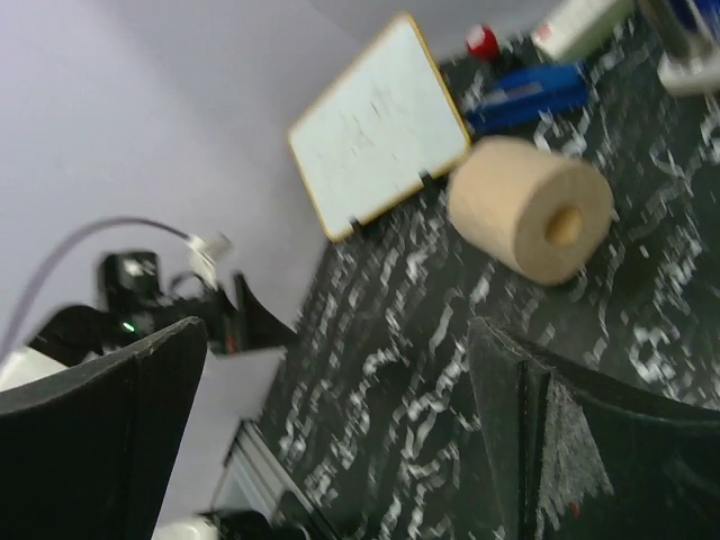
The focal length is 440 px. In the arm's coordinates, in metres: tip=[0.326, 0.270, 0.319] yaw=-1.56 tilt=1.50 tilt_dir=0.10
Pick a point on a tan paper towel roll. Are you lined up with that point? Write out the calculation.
Tan paper towel roll: at (533, 207)
Going straight down, the gripper lands at: (674, 441)
Error right in the picture: about -0.009 m
Error up in the picture: about 0.176 m
Picture right, in the arm's axes = (cos(yaw), sin(yaw)) = (cos(-1.56), sin(-1.56)) = (0.011, -1.000)
Picture up, in the arm's axes = (-sin(yaw), cos(yaw)) = (1.000, 0.011)
Move = error right * picture right + error up * picture up = -0.009 * (0.011, -1.000) + 0.176 * (1.000, 0.011) = (0.176, 0.011) m
Goal = tip + move = (0.326, 0.270) + (0.176, 0.011) = (0.502, 0.281) m
Distance to move = sqrt(0.176^2 + 0.011^2) = 0.176 m
Lined up (within 0.02 m)? 0.176 >= 0.02, so no
